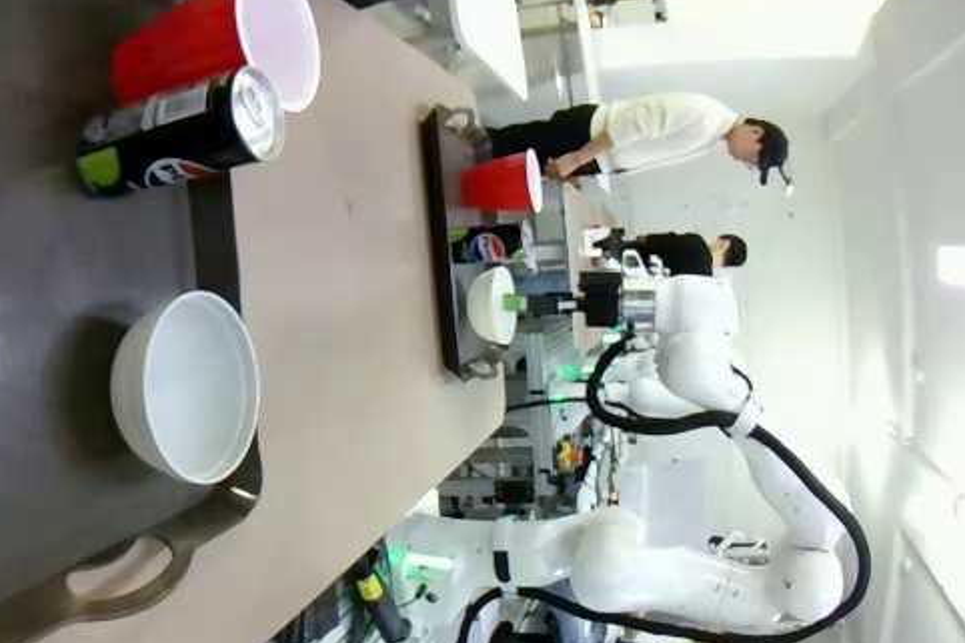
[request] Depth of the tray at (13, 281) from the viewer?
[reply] 35.1 cm
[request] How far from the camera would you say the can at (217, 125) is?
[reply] 34.7 cm
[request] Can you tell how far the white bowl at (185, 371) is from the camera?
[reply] 47.1 cm
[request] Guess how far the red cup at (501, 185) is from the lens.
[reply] 104.0 cm
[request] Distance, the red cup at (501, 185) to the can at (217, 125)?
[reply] 75.5 cm
